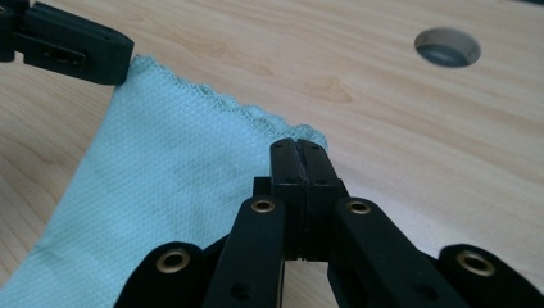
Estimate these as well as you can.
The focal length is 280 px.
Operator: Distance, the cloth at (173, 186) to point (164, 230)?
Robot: 2.4 cm
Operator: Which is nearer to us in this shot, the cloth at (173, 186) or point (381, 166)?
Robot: the cloth at (173, 186)
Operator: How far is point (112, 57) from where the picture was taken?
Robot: 13.1 cm
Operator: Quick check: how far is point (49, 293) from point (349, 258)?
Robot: 16.9 cm
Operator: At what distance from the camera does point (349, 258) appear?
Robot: 6.4 cm
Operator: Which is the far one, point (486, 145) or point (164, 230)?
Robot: point (486, 145)
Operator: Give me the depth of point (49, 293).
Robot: 14.9 cm
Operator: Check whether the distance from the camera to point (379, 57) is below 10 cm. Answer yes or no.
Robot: no
